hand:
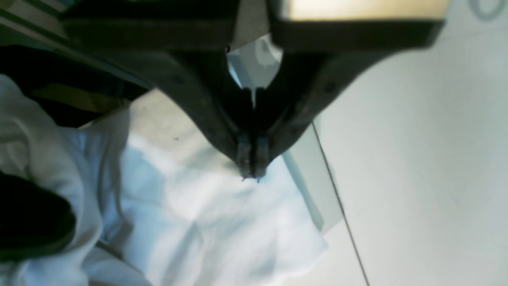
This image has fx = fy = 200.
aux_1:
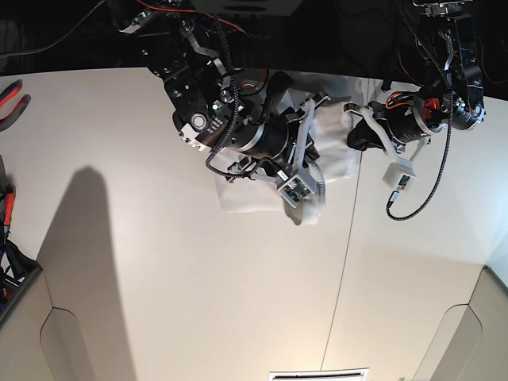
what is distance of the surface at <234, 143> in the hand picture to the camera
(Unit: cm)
9.0cm
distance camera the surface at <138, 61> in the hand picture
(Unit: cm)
5.0cm
